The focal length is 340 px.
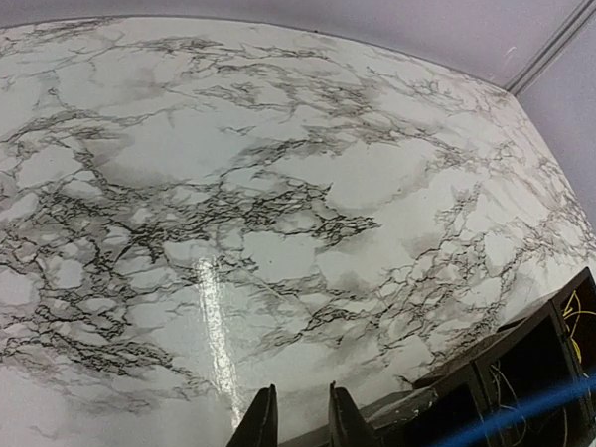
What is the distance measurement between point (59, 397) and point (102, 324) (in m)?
0.058

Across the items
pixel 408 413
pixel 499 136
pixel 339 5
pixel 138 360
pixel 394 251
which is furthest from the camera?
pixel 499 136

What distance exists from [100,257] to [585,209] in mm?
799

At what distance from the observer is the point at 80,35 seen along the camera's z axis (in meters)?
0.297

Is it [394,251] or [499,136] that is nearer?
[394,251]

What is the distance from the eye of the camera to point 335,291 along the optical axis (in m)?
0.250

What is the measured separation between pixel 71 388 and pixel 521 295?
1.412ft

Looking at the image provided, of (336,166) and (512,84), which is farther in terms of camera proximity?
(512,84)

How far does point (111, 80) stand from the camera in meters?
0.279

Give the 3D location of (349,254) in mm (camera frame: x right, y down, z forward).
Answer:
(42, 25, 271)

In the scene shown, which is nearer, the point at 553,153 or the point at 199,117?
the point at 199,117

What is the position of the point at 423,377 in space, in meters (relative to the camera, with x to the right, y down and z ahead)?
(0.098, 0.121, 0.231)

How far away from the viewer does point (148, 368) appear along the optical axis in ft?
0.597

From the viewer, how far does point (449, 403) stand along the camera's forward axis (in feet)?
0.556

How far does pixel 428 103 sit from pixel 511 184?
171 millimetres

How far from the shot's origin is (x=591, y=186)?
1.702ft

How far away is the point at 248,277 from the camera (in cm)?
23.4

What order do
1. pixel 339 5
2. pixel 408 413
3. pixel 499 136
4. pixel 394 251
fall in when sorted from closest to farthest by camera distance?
1. pixel 408 413
2. pixel 394 251
3. pixel 339 5
4. pixel 499 136

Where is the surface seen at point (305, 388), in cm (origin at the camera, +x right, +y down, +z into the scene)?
(0.5, 11.1, 20.8)

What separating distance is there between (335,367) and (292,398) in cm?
3.9

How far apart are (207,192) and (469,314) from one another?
0.261 metres

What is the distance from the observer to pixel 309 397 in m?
0.205

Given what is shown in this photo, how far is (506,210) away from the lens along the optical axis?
388 mm
